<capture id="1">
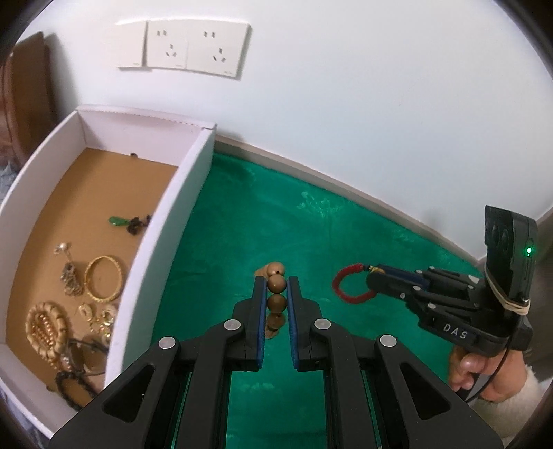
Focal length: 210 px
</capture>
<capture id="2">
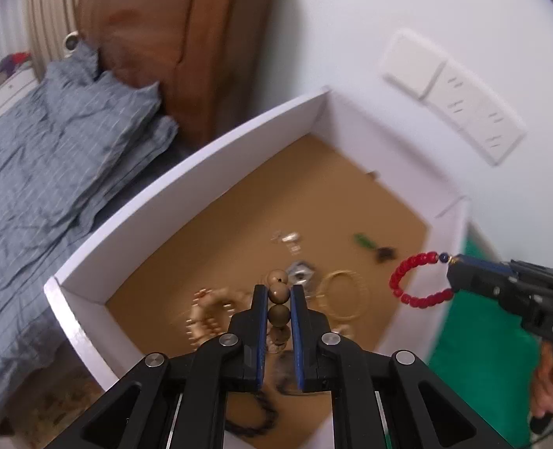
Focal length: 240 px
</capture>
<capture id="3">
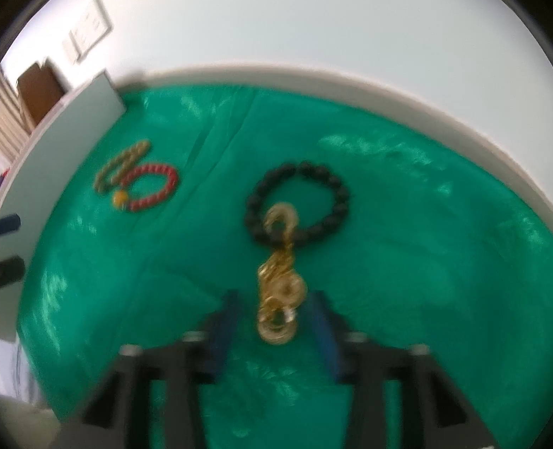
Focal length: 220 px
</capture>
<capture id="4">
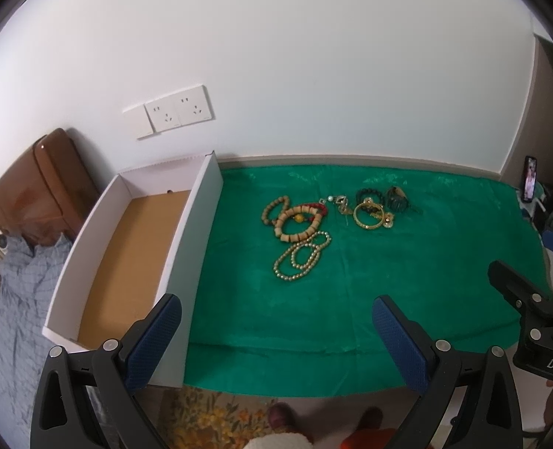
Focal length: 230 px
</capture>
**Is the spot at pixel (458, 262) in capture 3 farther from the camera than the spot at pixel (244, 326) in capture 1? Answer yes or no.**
Yes

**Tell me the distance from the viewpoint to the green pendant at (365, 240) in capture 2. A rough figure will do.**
~13 inches

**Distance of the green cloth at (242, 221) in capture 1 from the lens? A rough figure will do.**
~13 inches

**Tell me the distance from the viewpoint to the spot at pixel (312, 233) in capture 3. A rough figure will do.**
~5 inches

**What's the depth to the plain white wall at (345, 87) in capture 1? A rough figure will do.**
~9 inches

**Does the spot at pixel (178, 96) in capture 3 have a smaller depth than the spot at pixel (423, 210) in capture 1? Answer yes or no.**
Yes

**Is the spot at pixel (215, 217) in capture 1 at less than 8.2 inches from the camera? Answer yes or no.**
No

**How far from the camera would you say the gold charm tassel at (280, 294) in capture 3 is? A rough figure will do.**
~5 inches

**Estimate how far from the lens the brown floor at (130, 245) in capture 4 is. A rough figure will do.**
~18 inches

